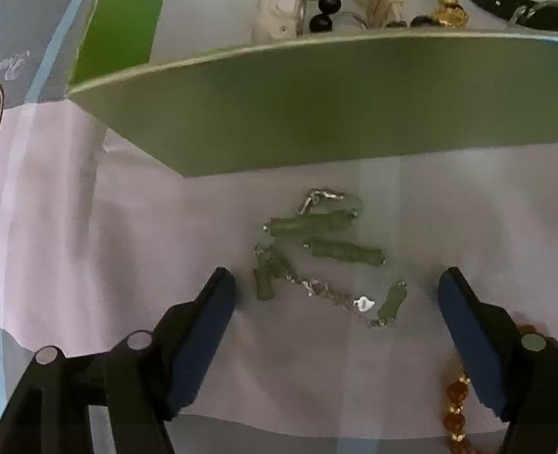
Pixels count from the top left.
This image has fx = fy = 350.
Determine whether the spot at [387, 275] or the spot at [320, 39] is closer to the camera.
The spot at [320, 39].

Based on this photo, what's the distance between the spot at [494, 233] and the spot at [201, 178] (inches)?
Around 4.5 in.

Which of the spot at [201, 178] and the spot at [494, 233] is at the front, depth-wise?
The spot at [494, 233].

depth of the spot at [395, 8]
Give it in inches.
Around 4.3 in.

